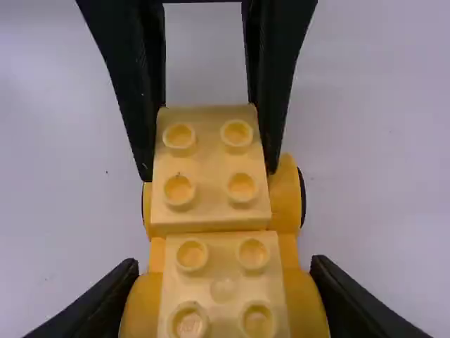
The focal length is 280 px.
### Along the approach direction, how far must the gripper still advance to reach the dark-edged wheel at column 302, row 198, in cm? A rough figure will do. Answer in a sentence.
The dark-edged wheel at column 302, row 198 lies ahead of the gripper tips, along the gripper axis, by 2 cm.

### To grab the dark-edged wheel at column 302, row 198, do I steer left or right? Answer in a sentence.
Relative to the gripper, the dark-edged wheel at column 302, row 198 is on the right.

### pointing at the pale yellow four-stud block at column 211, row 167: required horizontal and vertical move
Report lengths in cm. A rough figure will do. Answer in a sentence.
Centering the claw on the pale yellow four-stud block at column 211, row 167 means moving it 0 cm left and 4 cm up.

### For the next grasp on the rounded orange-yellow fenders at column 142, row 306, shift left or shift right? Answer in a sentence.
To center on the rounded orange-yellow fenders at column 142, row 306, the arm must translate left.

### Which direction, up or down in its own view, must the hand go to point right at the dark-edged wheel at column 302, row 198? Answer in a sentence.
In my own camera frame, to point at the dark-edged wheel at column 302, row 198 I have to go up.

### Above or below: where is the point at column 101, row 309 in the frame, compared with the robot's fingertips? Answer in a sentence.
In the frame, the point at column 101, row 309 is below the robot's fingertips.

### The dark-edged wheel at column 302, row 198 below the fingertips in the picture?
No.

